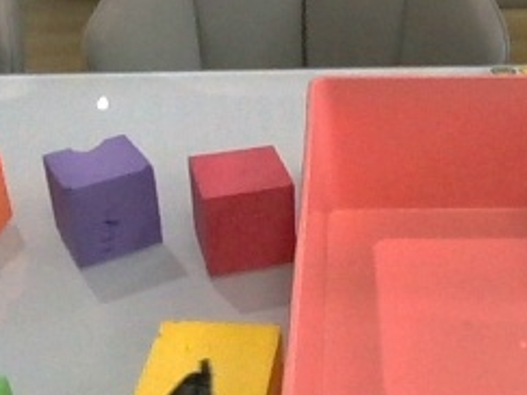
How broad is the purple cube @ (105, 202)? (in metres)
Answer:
0.07 m.
